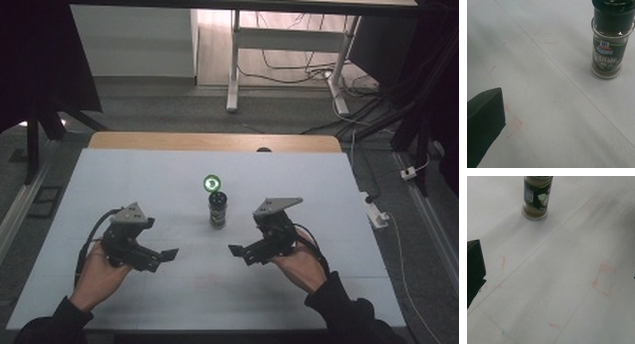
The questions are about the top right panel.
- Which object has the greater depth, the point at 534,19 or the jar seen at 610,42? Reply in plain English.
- Of the point at 534,19 and the jar seen at 610,42, the one sitting further away is the point at 534,19.
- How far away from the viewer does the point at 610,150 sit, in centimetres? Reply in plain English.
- The depth of the point at 610,150 is 15.7 centimetres.
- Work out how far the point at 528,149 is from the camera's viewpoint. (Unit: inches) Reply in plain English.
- The range from the camera to the point at 528,149 is 7.0 inches.
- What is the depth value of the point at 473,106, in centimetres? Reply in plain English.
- From the lens, the point at 473,106 is about 7.0 centimetres away.
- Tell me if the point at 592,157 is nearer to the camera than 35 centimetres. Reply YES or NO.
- YES
